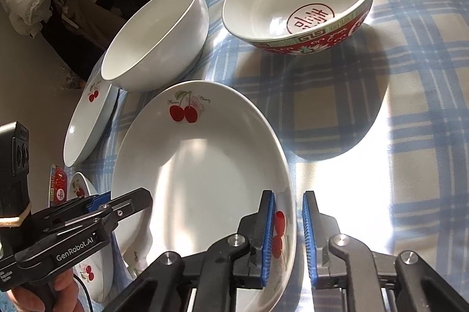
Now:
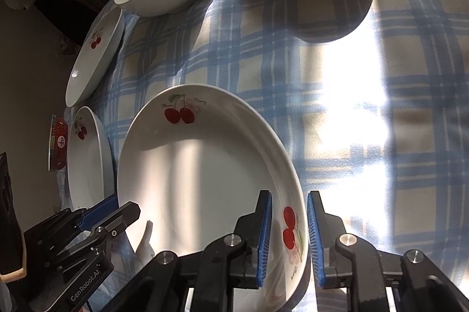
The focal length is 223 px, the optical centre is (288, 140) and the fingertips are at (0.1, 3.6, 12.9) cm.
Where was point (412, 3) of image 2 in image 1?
[431, 103]
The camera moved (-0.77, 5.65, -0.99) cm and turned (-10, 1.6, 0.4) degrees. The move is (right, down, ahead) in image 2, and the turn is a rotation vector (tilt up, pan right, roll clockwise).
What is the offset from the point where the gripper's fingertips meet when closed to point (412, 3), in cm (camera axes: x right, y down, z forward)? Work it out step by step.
Same point in image 1: (431, 103)
Lens distortion: too large to triangulate
Depth ≈ 12.2 cm
Right of the camera ≈ 9.2 cm
Down from the camera ≈ -10.1 cm
Offset = (right, down, depth) − fingertips = (9.2, -10.1, 12.2) − (0.1, 3.6, 12.9) = (9.1, -13.7, -0.7) cm
Would the fingertips close on that exact spot? no
